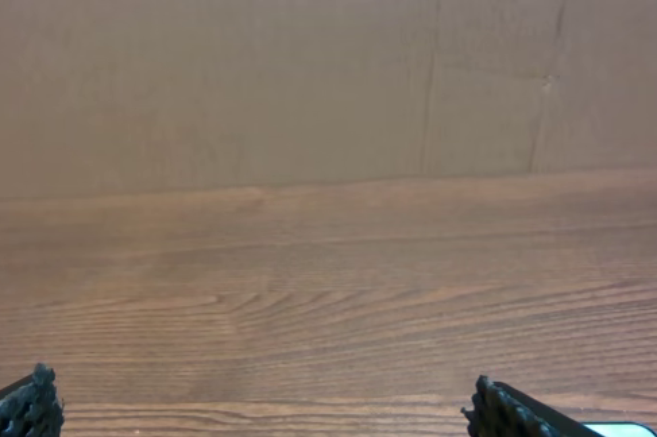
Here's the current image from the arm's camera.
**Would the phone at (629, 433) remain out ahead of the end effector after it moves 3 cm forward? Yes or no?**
Yes

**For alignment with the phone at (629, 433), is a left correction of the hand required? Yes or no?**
No

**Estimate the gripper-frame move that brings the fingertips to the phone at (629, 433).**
16.1 cm to the right, 8.9 cm down and 6.6 cm forward

